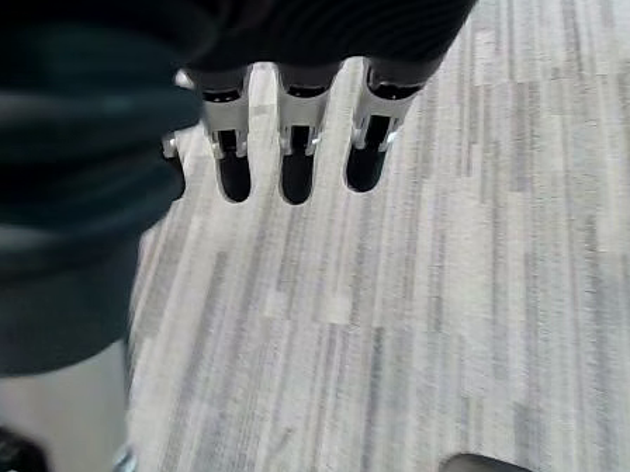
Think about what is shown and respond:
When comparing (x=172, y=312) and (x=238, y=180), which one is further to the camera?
(x=172, y=312)

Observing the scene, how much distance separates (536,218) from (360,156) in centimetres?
57.9

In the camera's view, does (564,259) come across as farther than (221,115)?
Yes

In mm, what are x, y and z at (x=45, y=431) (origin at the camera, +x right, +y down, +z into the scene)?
(-46, 34, 69)

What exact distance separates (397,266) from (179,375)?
0.370 m

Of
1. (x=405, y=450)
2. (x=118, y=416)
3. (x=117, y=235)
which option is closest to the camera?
(x=117, y=235)

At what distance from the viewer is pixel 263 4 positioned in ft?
0.274

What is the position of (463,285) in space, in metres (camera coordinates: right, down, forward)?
(0.203, 0.071, 0.646)

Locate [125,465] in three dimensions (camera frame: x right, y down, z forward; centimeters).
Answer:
(-4.5, 5.5, 9.7)

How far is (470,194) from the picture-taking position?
0.716m

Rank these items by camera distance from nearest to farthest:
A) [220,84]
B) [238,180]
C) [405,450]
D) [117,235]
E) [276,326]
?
1. [117,235]
2. [220,84]
3. [238,180]
4. [405,450]
5. [276,326]

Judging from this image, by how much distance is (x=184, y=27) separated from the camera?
0.071 metres

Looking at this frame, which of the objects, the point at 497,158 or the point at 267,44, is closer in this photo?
the point at 267,44

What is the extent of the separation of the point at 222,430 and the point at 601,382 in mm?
478

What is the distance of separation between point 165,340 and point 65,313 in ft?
2.220

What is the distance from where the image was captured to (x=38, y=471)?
0.237 ft

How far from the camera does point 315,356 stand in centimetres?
62.8

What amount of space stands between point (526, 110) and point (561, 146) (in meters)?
0.084

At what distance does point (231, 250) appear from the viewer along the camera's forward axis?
2.459 ft

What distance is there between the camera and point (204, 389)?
0.631 metres

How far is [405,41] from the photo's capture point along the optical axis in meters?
0.103

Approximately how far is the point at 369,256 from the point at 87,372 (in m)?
0.639

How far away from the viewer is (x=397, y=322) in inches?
24.97
